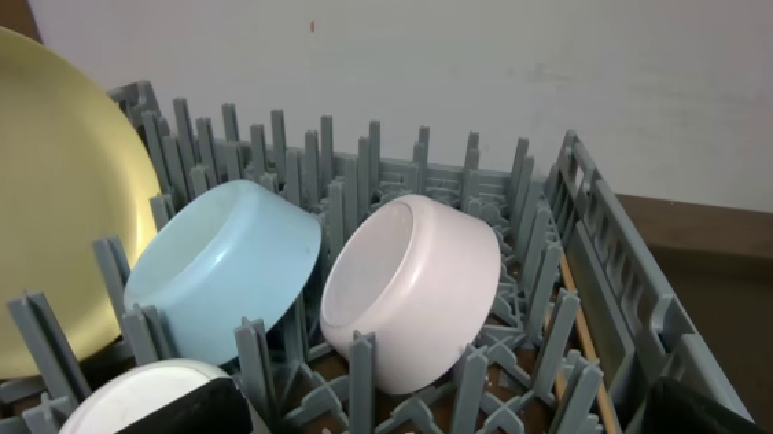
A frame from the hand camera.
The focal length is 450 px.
- What's the approach-axis offset to the yellow plate @ (76, 183) from the fingertips (centimeters)? Digits only.
= 20.2
- By how much, and which way, is the yellow plate @ (76, 183) off to the side of the gripper (centimeters)?
= 23.4 to the left
